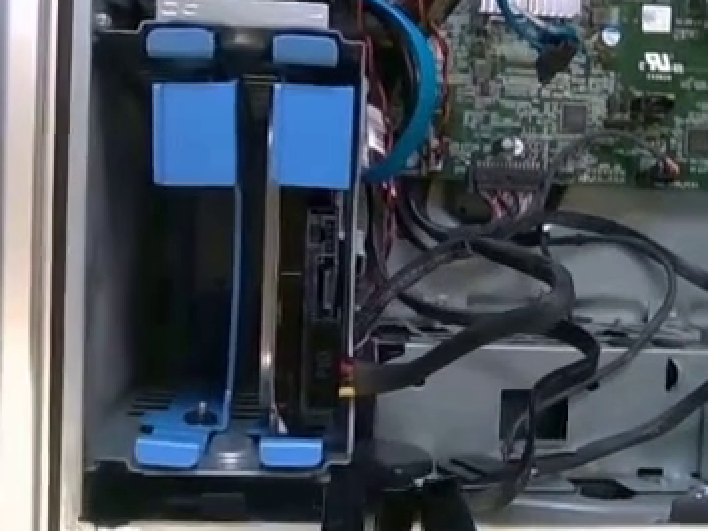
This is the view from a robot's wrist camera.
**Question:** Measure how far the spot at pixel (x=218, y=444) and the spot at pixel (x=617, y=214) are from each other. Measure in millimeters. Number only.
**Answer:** 230

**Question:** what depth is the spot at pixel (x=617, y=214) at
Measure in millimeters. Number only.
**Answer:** 367

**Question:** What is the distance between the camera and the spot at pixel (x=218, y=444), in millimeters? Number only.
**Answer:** 217

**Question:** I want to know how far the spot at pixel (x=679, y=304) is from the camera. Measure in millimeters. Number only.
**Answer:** 366

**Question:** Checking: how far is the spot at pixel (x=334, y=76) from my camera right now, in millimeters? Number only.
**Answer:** 207

